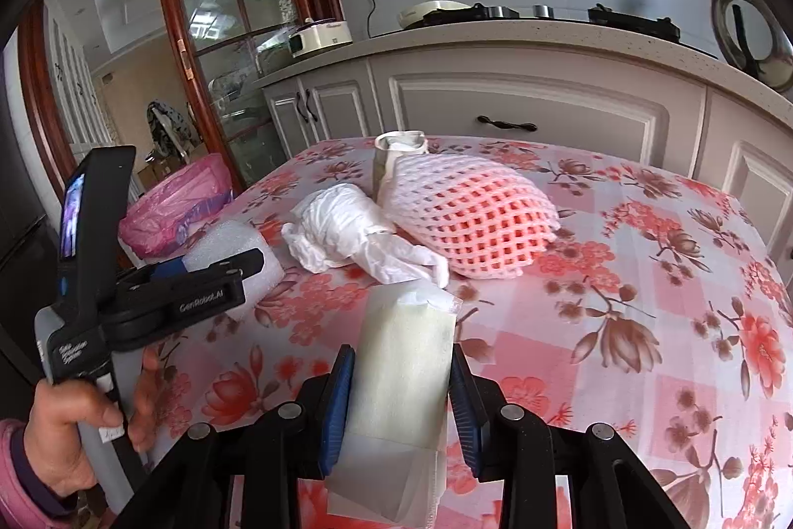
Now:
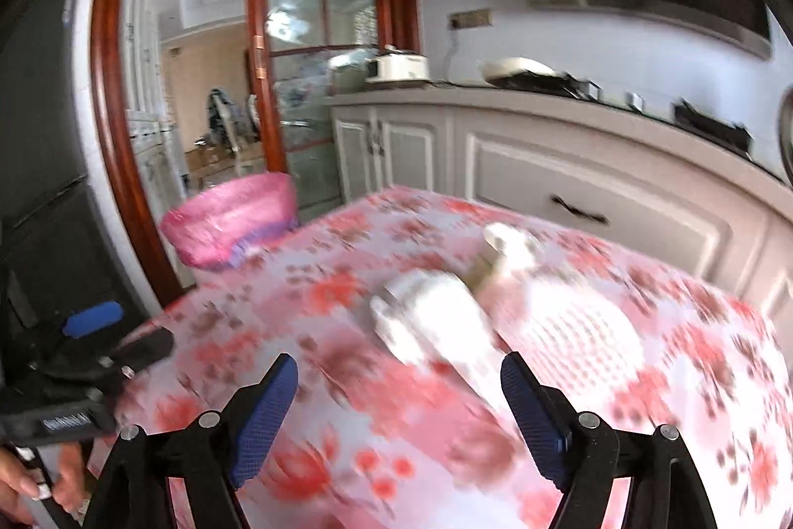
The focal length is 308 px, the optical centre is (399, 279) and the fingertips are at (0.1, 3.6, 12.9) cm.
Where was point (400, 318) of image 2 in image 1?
[302, 231]
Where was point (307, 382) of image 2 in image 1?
[238, 314]
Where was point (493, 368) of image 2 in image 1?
[388, 251]
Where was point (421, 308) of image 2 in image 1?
[315, 216]
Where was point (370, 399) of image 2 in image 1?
[290, 315]
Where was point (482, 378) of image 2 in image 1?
[384, 267]
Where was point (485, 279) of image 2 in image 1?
[380, 180]
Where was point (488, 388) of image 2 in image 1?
[392, 276]
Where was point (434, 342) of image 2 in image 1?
[334, 244]
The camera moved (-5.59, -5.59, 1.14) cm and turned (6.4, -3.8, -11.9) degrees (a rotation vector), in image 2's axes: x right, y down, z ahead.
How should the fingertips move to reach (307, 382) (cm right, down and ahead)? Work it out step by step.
Same point in image 1: (238, 314)
Lens distortion: too large to triangulate
Estimated depth: about 24.1 cm
Right of the camera: about -7.8 cm
Down from the camera: about 8.7 cm
From the fingertips = (right, down, depth) - fingertips = (-7.8, 8.7, 24.1) - (0.1, 3.6, 12.9) = (-7.9, 5.1, 11.2) cm
Between the fingers? no
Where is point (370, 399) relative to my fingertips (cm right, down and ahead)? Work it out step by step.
Same point in image 1: (290, 315)
Lens distortion: too large to triangulate
Estimated depth: about 22.5 cm
Right of the camera: about -2.2 cm
Down from the camera: about 9.3 cm
From the fingertips = (right, down, depth) - fingertips = (-2.2, 9.3, 22.5) - (0.1, 3.6, 12.9) = (-2.3, 5.7, 9.6) cm
Between the fingers? no
